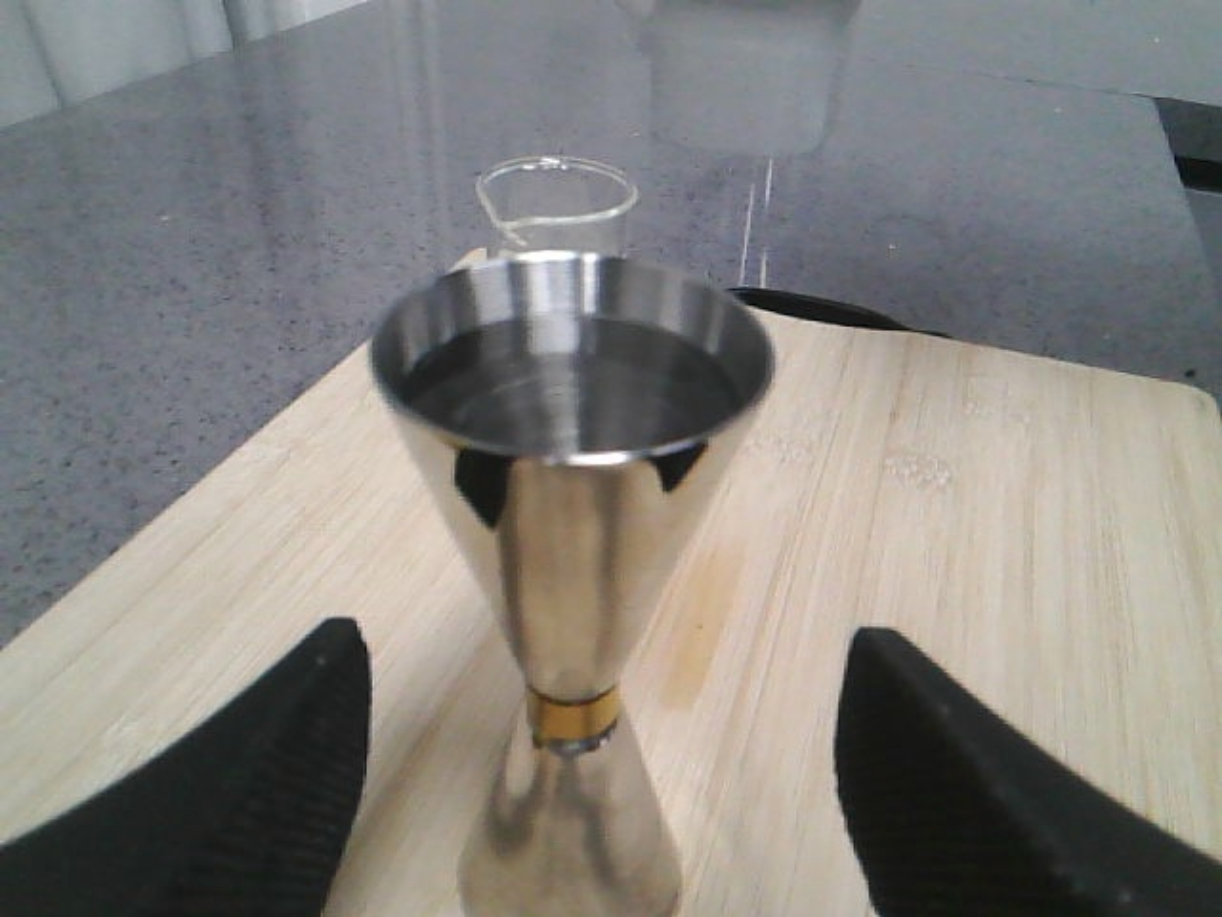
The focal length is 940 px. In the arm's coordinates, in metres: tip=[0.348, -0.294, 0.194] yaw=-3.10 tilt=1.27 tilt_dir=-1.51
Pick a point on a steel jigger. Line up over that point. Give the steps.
Steel jigger: pixel (575, 554)
Going straight down, the gripper lands at: (608, 687)
Offset right in the image ≈ -0.004 m
Offset up in the image ≈ 0.003 m
Image right, in the arm's axes = (cos(yaw), sin(yaw)) = (cos(-3.10), sin(-3.10)) = (-0.999, -0.042)
Image up, in the arm's axes = (-sin(yaw), cos(yaw)) = (0.042, -0.999)
Move = offset right × image right + offset up × image up = -0.004 × (-0.999, -0.042) + 0.003 × (0.042, -0.999) = (0.004, -0.003) m
Goal = tip + move = (0.348, -0.294) + (0.004, -0.003) = (0.352, -0.297) m
Distance to move = √(0.004² + (-0.003)²) = 0.005 m
Already lined up (within 0.02 m)? 0.005 < 0.02, so yes
